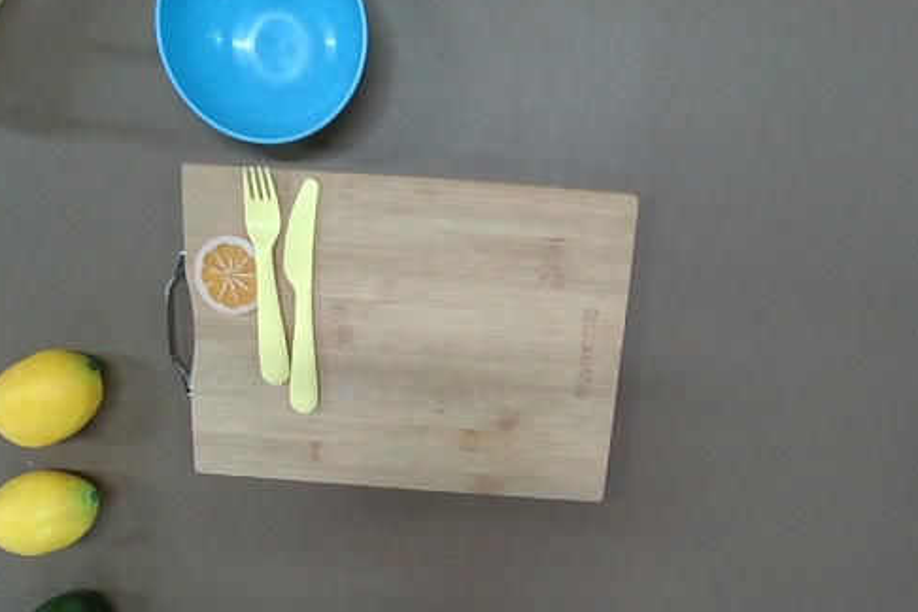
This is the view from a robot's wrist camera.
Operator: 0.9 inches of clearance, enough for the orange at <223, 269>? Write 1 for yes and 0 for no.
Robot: 0
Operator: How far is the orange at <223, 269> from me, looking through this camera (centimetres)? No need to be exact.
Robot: 53
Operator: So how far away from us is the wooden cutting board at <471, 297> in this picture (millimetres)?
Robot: 544
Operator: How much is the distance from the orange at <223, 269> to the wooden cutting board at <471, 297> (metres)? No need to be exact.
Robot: 0.18
